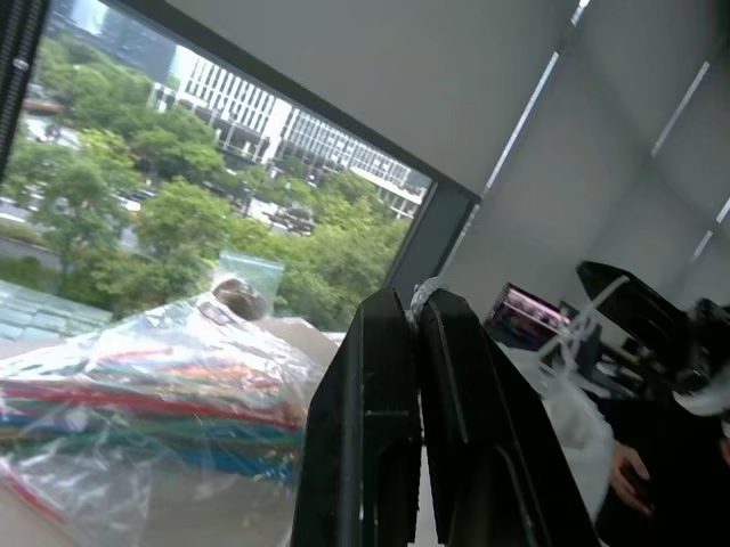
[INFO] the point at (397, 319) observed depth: 0.078 metres
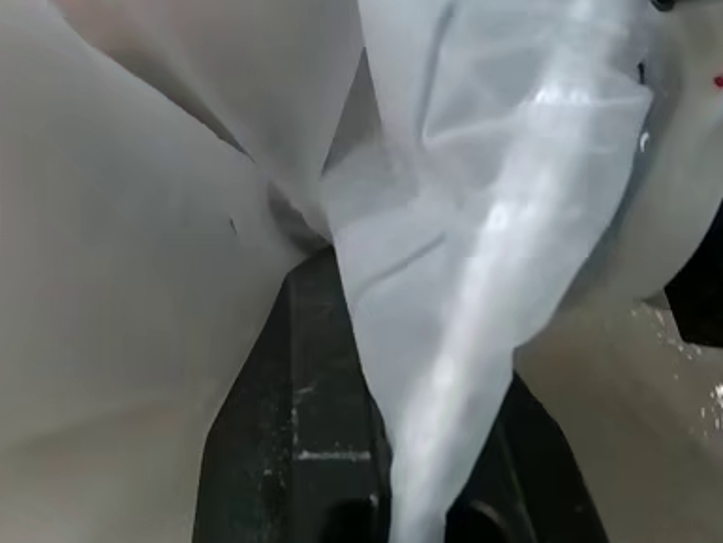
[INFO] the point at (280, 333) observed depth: 0.069 metres
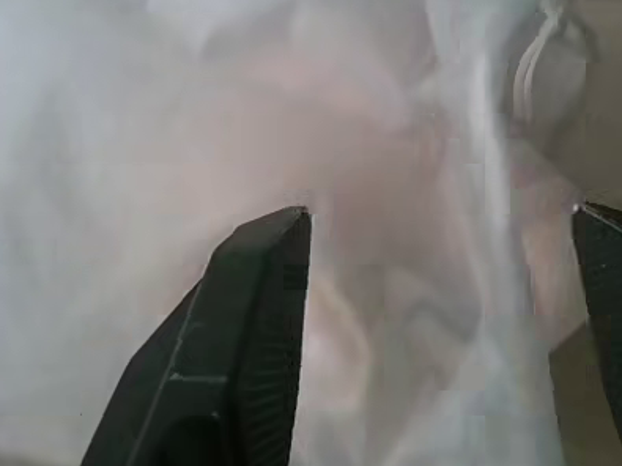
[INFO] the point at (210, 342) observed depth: 0.067 metres
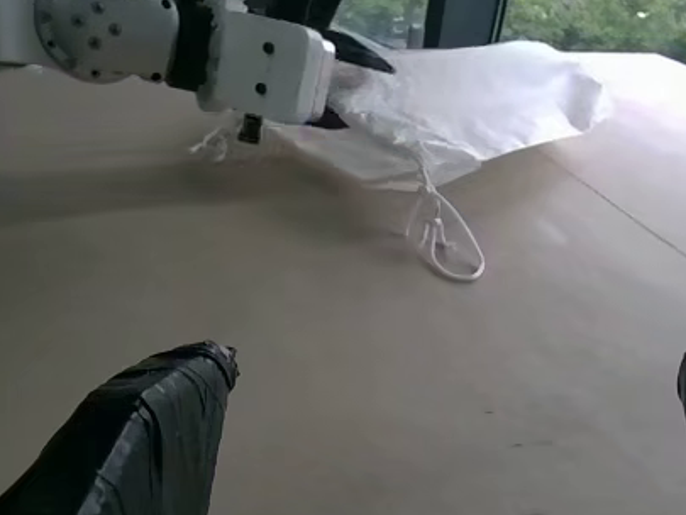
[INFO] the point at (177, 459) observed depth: 0.078 metres
